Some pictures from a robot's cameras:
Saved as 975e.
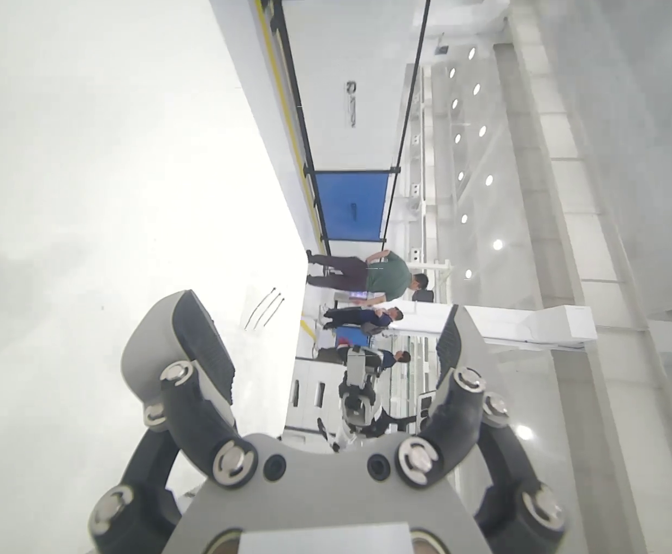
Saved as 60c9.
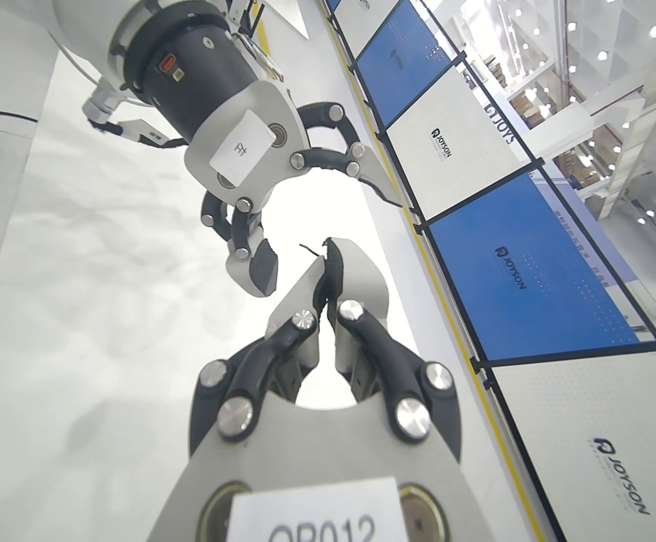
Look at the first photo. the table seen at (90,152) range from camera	7.2 in
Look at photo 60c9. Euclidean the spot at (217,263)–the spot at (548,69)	205.7 in
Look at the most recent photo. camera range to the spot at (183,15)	4.0 in
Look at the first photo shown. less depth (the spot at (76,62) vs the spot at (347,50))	The spot at (76,62)
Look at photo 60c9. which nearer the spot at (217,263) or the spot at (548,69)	The spot at (217,263)
